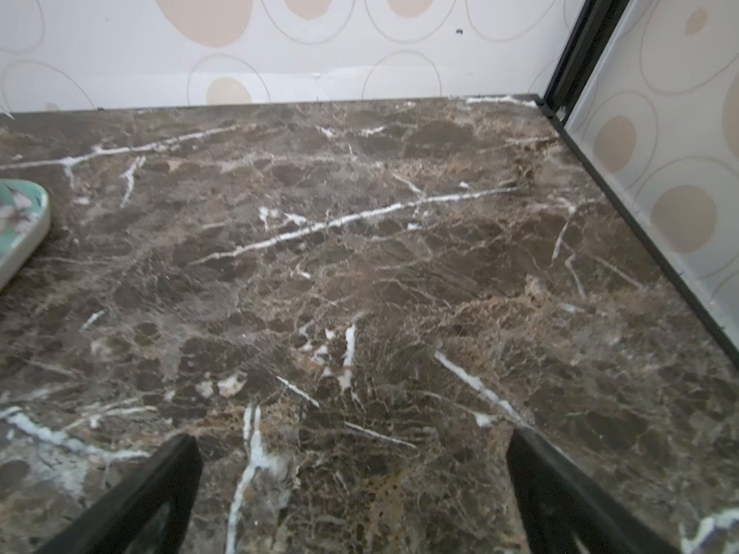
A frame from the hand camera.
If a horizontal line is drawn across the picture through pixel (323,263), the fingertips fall below it.
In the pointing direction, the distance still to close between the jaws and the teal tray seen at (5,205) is 20.5 centimeters.
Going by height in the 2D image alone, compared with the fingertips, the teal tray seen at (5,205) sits higher.
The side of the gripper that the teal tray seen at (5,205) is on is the left.
